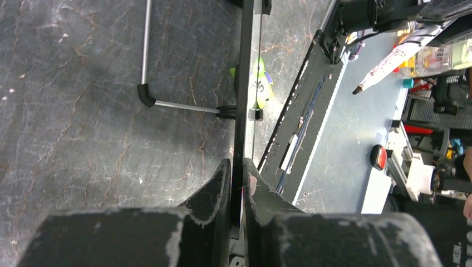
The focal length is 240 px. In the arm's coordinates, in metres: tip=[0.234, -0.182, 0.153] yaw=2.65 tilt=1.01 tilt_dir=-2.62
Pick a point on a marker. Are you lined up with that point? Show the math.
Marker: at (427, 33)
Going straight down, the gripper lands at: (150, 143)
Offset right in the picture ≈ 0.077 m
Offset up in the picture ≈ 0.076 m
Picture right, in the arm's axes = (cos(yaw), sin(yaw)) = (cos(2.65), sin(2.65)) = (-0.882, 0.472)
Picture up, in the arm's axes = (-sin(yaw), cos(yaw)) = (-0.472, -0.882)
Move = offset right * picture right + offset up * picture up = 0.077 * (-0.882, 0.472) + 0.076 * (-0.472, -0.882) = (-0.104, -0.031) m
New position = tip + move = (0.234, -0.182) + (-0.104, -0.031) = (0.130, -0.213) m
Distance to move = sqrt((-0.104)^2 + (-0.031)^2) = 0.109 m
Lined up (within 0.02 m)? 0.109 >= 0.02, so no
